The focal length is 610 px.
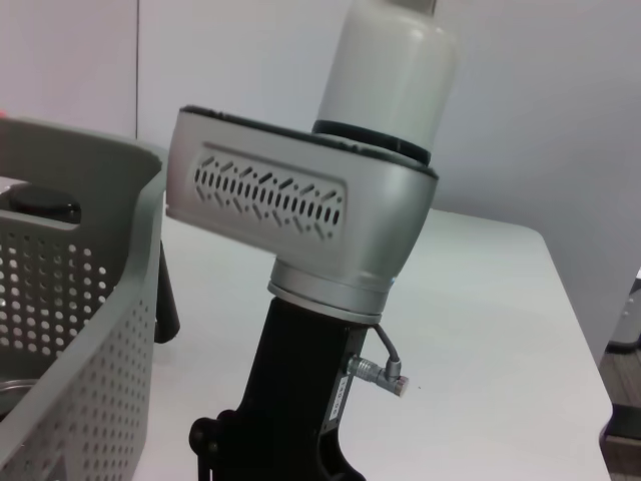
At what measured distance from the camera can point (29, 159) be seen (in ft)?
1.181

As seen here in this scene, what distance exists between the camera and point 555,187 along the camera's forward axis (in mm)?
841

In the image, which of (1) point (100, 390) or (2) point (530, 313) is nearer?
(1) point (100, 390)

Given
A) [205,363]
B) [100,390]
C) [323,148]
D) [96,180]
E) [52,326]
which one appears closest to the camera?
[323,148]

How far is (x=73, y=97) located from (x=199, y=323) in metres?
0.347

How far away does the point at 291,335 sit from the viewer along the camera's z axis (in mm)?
226

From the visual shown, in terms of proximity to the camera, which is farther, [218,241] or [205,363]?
[218,241]

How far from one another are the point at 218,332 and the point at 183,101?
17.99 inches

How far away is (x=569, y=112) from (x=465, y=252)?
0.240 meters

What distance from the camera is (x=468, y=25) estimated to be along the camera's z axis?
2.527ft

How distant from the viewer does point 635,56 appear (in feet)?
2.487

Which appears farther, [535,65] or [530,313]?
[535,65]

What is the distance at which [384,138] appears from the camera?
0.220 m

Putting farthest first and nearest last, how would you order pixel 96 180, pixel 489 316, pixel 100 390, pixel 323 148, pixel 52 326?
pixel 489 316 → pixel 52 326 → pixel 96 180 → pixel 100 390 → pixel 323 148

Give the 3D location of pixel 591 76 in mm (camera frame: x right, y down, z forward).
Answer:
(349, -212, 775)

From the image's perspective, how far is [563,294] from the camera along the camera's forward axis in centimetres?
67.5

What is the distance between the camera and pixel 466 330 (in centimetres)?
57.9

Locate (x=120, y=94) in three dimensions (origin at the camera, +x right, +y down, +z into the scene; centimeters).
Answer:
(-26.0, -20.2, 82.8)

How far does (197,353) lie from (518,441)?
0.825 feet

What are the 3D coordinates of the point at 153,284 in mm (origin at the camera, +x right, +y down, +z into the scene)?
(-87, 21, 334)

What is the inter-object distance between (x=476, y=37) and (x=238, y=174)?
65.0 centimetres

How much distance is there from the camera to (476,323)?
59.3cm

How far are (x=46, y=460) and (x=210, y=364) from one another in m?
0.252
